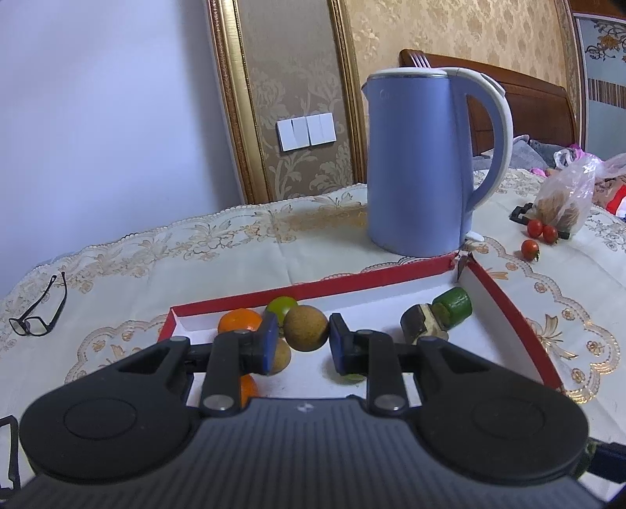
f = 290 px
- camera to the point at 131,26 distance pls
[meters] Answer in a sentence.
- The point at 131,26 has a depth from the camera of 0.550 meters.
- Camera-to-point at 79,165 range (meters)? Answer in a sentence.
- The camera sees the point at 79,165 at a depth of 0.666 meters.
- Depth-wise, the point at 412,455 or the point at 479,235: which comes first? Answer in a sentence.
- In the depth comparison of the point at 412,455 and the point at 479,235, the closer one is the point at 412,455.
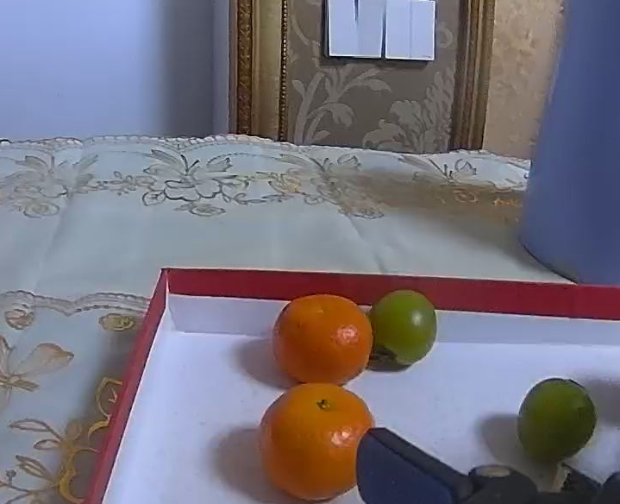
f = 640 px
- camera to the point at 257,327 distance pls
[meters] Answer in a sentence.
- The point at 257,327 has a depth from the camera of 0.319 meters.
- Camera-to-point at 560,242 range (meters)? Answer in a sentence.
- The camera sees the point at 560,242 at a depth of 0.424 meters.
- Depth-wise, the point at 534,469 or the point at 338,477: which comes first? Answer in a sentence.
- In the depth comparison of the point at 534,469 and the point at 338,477, the closer one is the point at 338,477.
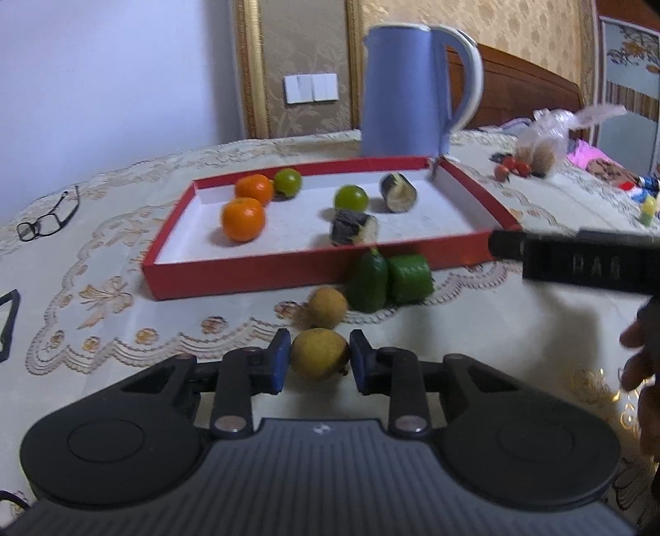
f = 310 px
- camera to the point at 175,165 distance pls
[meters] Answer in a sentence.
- The point at 175,165 has a depth from the camera of 0.542 meters.
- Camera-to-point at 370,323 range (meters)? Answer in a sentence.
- The camera sees the point at 370,323 at a depth of 0.197 meters.
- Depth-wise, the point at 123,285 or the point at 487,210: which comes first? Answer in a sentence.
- In the depth comparison of the point at 123,285 and the point at 487,210, the closer one is the point at 123,285.
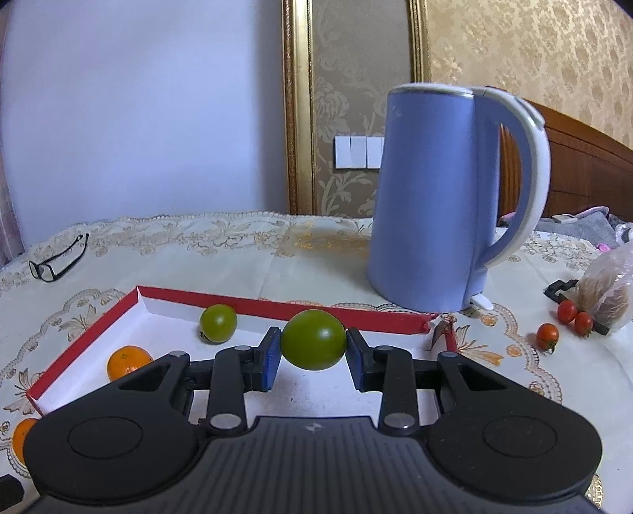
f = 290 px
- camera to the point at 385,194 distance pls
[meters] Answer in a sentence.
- The point at 385,194 has a depth from the camera of 0.301 meters.
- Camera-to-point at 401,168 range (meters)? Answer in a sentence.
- The camera sees the point at 401,168 at a depth of 0.267 meters.
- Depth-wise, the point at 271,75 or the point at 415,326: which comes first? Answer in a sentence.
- In the depth comparison of the point at 271,75 and the point at 415,326, the closer one is the point at 415,326.
